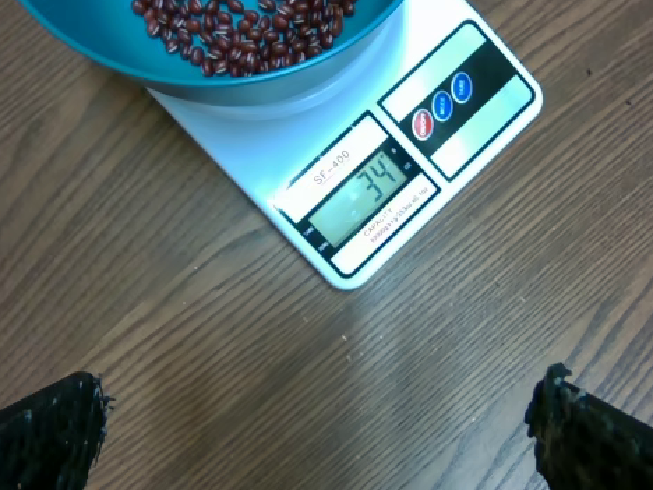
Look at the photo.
- What's the offset between my fingertips and the scale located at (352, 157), per axis of my own frame?
- Right by 1.4 cm; up by 1.0 cm; forward by 15.2 cm
